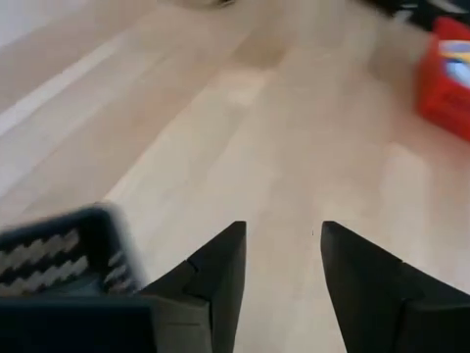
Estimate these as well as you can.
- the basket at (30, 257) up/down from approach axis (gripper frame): Down 23 mm
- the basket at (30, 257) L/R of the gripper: Left
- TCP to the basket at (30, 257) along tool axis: 21 mm
